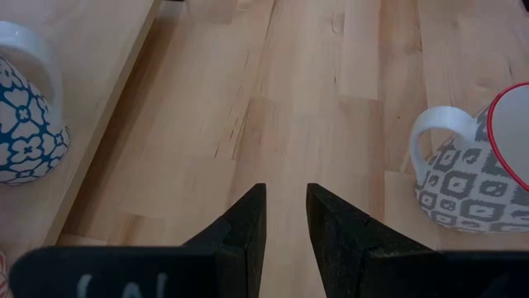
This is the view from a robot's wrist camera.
Measured from the fingertips, the handle at pixel (449, 118) is 4.8 inches away.
In the wrist camera view, aligning the jaws with the mug at pixel (34, 131) takes a move of 6.5 inches to the left and 0.3 inches up.
To be level with the mug at pixel (34, 131), the gripper must still advance 2.8 inches.
